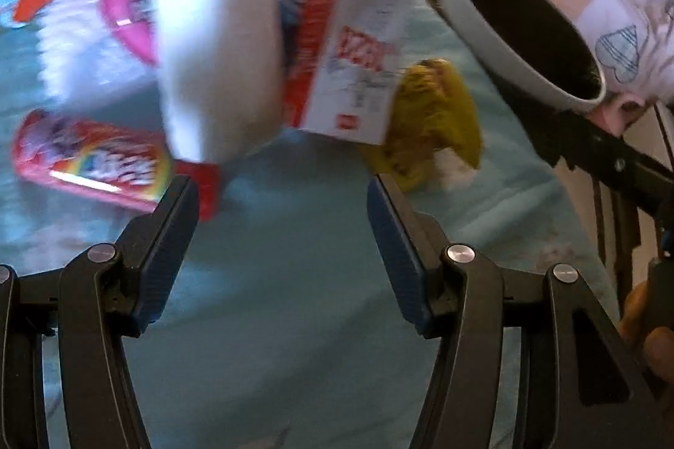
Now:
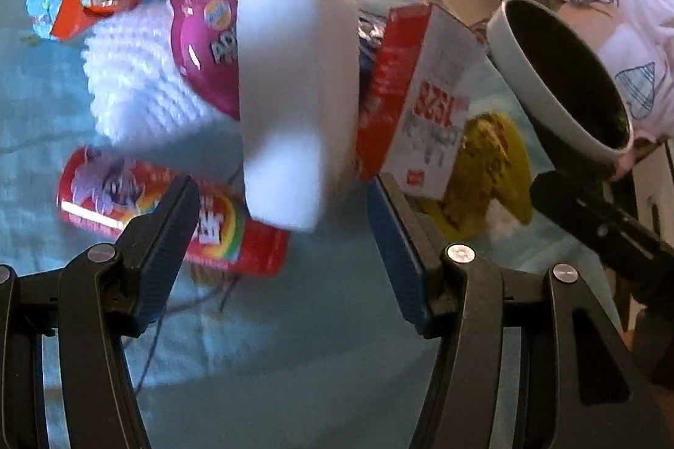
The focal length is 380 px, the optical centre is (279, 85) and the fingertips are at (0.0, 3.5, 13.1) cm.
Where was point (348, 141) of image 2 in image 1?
[266, 85]
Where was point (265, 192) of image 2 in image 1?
[185, 133]
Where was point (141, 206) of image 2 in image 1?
[83, 154]
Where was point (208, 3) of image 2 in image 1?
out of view
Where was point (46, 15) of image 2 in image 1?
[8, 4]
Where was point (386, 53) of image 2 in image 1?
[312, 6]
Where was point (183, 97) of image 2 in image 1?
[125, 60]
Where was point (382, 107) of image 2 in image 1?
[309, 56]
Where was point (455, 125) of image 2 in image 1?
[387, 70]
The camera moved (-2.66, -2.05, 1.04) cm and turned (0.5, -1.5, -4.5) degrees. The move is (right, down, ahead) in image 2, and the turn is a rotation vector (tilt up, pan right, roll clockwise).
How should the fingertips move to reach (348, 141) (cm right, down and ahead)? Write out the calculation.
Match in image 1: (266, 85)
Lens distortion: small
Corrected for the turn = (266, 85) rotated by (-0.5, 1.5, 4.5) degrees = (276, 88)
Shift in x = 276 - 348 = -72 px
Pixels from centre = 276 - 279 = -3 px
Depth = (focal length · move right - pixels from centre · move ahead) / shift = (380 · (-2.66) - (-3) · 1.04) / (-72) = (-1010.8 - (-3.12)) / (-72) = -1007.68 / (-72) = 14.0 cm
Right of the camera = (x - centre x) · depth / focal length = (348 - 279) · 14.0 / 380 = 2.5 cm
Down from the camera = (y - centre y) · depth / focal length = (141 - 85) · 14.0 / 380 = 2.1 cm
Offset = (right, down, depth) - fingertips = (2.5, 2.1, 14.0) - (0.0, 3.5, 13.1) = (2.5, -1.4, 0.9) cm
Would closing now pinch that exact spot? maybe
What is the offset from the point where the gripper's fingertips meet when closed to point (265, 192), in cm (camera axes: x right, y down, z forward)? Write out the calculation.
Match in image 1: (185, 133)
Lens distortion: small
Corrected for the turn = (185, 133) rotated by (-0.5, 1.5, 4.5) degrees = (192, 129)
Shift in x = 192 - 265 = -73 px
Pixels from centre = 192 - 279 = -87 px
Depth = (focal length · move right - pixels from centre · move ahead) / shift = (380 · (-2.66) - (-87) · 1.04) / (-73) = (-1010.8 - (-90.48)) / (-73) = -920.32 / (-73) = 12.6 cm
Right of the camera ≈ -0.5 cm
Down from the camera ≈ 3.7 cm
Offset = (right, down, depth) - fingertips = (-0.5, 3.7, 12.6) - (0.0, 3.5, 13.1) = (-0.5, 0.2, -0.5) cm
Would closing now pinch that exact spot? yes
